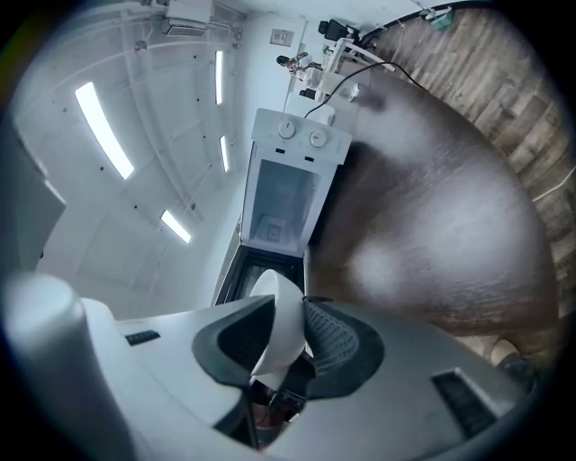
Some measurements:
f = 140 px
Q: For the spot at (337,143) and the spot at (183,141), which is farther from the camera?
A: spot at (183,141)
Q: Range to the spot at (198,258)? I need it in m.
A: 3.37
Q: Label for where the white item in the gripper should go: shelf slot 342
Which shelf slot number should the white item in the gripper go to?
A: It should go to shelf slot 342.
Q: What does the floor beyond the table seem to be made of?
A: Wood or wood-look planks
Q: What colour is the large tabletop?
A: Dark brown
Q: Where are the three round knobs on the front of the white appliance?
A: There are only two round knobs on the white appliance, not three, and they are side by side on its panel.
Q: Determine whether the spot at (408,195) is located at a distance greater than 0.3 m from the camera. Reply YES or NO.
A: NO
